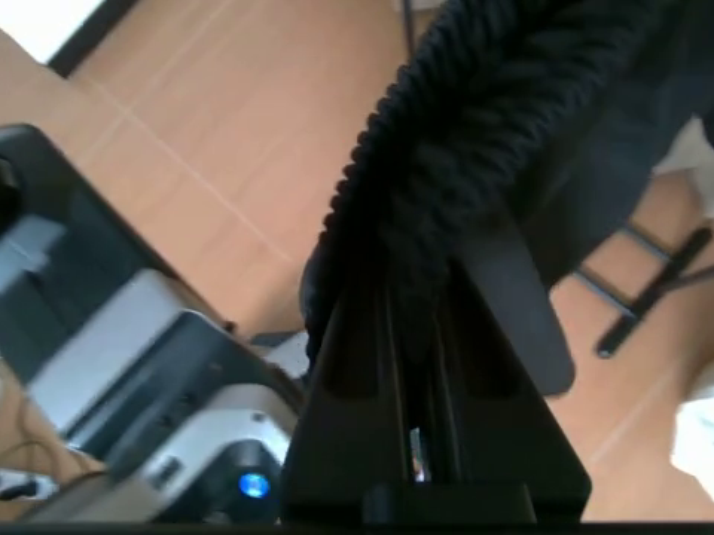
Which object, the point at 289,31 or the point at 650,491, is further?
the point at 289,31

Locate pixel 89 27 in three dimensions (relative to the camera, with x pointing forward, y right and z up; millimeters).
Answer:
(1597, -877, 791)

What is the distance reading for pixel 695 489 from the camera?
3.528ft

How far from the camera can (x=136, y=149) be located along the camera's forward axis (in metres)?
1.527

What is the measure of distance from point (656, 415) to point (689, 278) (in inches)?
14.56

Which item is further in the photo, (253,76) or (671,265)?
(253,76)

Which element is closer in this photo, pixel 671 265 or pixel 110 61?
pixel 671 265

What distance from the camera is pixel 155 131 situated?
153.2cm

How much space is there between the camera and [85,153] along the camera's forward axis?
155.3 centimetres

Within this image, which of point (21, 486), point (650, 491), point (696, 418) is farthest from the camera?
point (21, 486)

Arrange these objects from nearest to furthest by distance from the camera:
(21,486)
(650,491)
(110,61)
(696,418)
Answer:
(696,418)
(650,491)
(21,486)
(110,61)

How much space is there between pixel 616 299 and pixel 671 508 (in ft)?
1.613

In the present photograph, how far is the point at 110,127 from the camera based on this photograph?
61.55 inches

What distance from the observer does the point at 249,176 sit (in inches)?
56.73

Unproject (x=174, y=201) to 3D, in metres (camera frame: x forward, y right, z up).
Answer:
(1.457, -0.543, 0.198)

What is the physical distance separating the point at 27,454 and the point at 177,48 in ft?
4.335

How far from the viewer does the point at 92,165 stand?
153.6cm

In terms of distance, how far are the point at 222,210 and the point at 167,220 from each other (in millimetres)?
173

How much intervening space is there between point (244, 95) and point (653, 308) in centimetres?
130.2

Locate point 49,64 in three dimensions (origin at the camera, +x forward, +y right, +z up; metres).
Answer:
(1.582, -0.998, 0.661)

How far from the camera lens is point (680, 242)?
1.186 m

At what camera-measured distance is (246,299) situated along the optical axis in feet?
4.431

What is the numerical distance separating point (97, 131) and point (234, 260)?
2.200 feet
